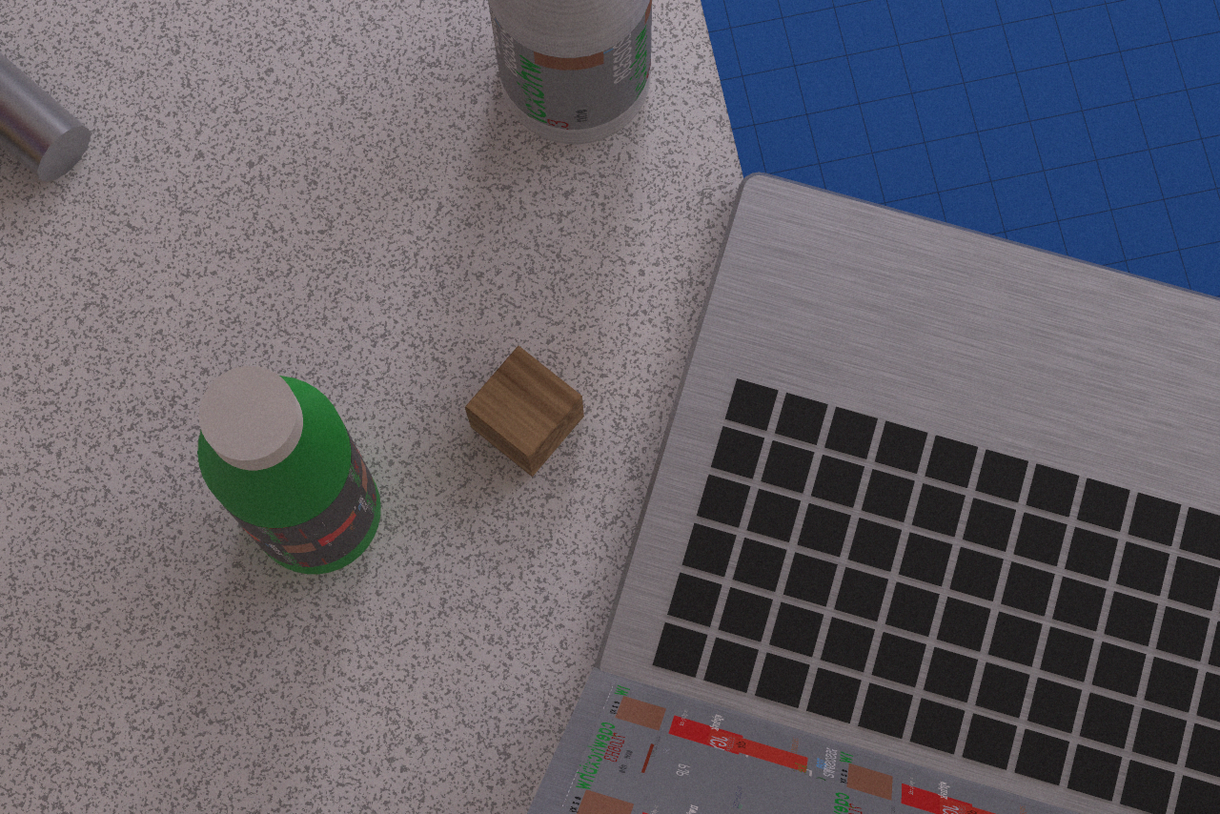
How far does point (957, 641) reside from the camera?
74.1 centimetres

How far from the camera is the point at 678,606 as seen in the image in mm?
746

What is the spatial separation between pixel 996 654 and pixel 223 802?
282 millimetres

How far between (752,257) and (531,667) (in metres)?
0.174

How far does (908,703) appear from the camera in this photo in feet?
2.414

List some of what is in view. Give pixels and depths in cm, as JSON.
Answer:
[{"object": "bottle", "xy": [287, 469], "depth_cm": 65.1}]

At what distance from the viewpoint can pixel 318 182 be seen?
31.65 inches

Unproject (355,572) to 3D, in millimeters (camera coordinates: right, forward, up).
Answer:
(-94, 764, -61)

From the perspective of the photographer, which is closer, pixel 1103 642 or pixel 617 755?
pixel 617 755

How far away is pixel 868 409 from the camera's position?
2.510 ft

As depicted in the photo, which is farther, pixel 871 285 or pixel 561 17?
pixel 871 285

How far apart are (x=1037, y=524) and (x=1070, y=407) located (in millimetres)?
47

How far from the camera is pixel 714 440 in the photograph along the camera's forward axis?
763 mm

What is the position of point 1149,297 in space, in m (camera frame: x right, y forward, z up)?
(0.202, 0.775, 0.041)

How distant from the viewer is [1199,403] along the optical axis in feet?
2.507

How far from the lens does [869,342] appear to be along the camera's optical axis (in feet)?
2.532

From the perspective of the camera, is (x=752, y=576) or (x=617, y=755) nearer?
(x=617, y=755)

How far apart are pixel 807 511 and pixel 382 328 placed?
0.176 meters
